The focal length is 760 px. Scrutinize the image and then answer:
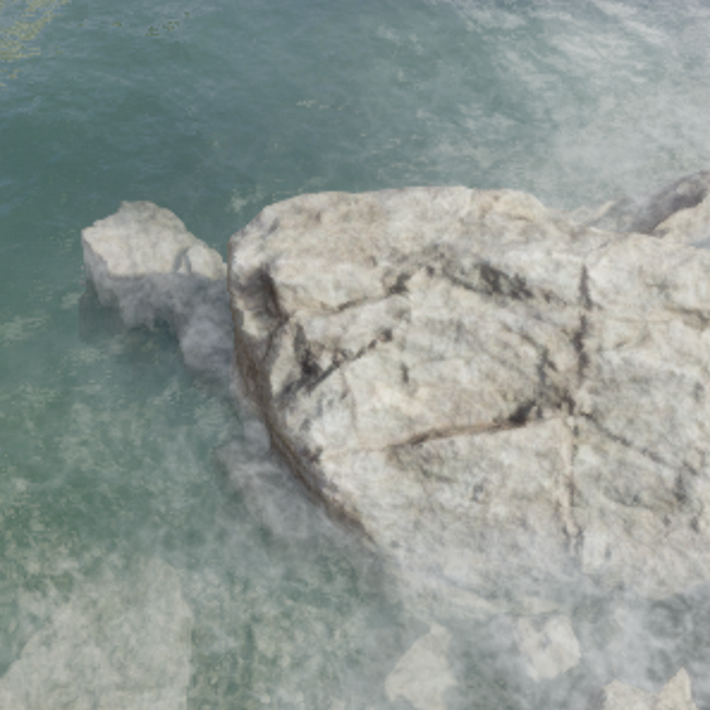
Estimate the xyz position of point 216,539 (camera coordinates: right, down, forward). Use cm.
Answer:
(-181, 242, 954)

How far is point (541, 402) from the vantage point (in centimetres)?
835

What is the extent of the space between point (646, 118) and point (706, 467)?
863cm

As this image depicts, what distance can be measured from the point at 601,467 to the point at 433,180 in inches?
280

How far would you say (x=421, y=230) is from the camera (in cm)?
867

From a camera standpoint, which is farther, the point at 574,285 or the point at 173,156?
the point at 173,156

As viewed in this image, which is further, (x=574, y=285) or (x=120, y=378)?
(x=120, y=378)

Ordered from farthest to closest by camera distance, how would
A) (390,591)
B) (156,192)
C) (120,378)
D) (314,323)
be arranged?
1. (156,192)
2. (120,378)
3. (390,591)
4. (314,323)

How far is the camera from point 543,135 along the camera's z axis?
15048 mm

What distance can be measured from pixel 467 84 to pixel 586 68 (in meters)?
2.42

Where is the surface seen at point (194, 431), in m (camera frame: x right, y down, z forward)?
(-2.28, 1.12, 10.54)

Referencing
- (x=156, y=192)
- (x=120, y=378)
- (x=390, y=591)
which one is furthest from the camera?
(x=156, y=192)

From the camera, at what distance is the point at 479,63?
16.5 m

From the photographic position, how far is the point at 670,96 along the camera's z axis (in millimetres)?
15460

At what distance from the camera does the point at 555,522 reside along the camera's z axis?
844cm

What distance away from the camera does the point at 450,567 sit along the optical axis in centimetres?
856

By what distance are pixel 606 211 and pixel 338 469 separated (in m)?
6.58

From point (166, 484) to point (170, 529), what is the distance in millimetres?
679

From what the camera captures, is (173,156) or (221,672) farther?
(173,156)

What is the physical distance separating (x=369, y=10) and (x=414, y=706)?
14.2 metres

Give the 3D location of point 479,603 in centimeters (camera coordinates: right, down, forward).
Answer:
(143, 295, 880)

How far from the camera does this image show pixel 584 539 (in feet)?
27.8

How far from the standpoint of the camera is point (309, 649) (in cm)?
875
